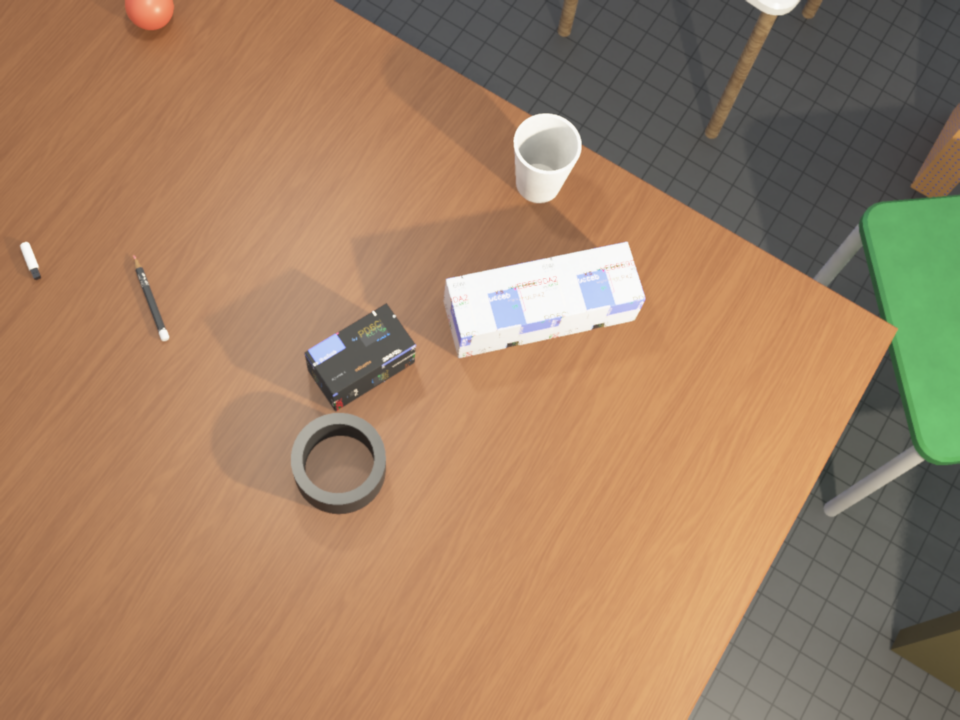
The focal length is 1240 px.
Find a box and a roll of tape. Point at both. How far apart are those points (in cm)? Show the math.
Box: pixel (360, 357), depth ≈ 134.0 cm
Roll of tape: pixel (326, 431), depth ≈ 134.6 cm
Offset in the image plane ≈ 8.8 cm
Depth offset = 134.6 − 134.0 = 0.6 cm
Distance = √(offset in the image plane² + depth offset²) = √(8.8² + 0.6²) = 8.8 cm
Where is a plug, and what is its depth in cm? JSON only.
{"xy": [30, 260], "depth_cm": 140.5}
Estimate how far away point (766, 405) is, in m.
1.421
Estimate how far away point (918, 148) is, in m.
2.591
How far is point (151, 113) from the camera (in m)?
1.489
